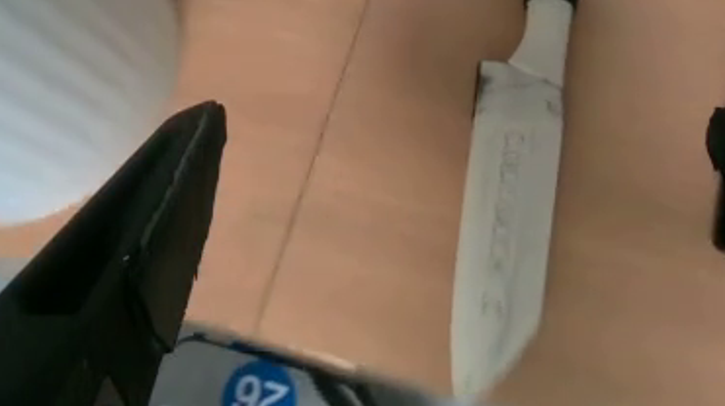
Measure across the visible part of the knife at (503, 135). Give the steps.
Real size ≈ 4.2 cm
Endpoints: (471, 132), (561, 142)
Size in pixels = √((561 - 471)² + (142 - 132)²) = 91 px
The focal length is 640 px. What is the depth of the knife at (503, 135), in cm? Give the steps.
Depth = focal length · real size / size in pixels = 640 · 4.2 / 91 = 29.5 cm
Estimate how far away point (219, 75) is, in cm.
32.6
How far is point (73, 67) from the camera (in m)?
0.267
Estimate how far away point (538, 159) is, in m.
0.292
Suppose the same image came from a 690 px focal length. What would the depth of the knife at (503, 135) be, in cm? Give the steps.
Depth = focal length · real size / size in pixels = 690 · 4.2 / 91 = 31.8 cm
